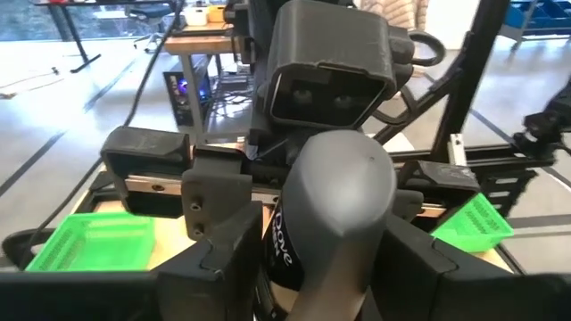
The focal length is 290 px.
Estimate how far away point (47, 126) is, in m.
2.633
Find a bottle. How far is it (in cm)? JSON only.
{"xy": [335, 205], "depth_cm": 7.0}
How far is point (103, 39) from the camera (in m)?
4.061
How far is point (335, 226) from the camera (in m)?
0.069
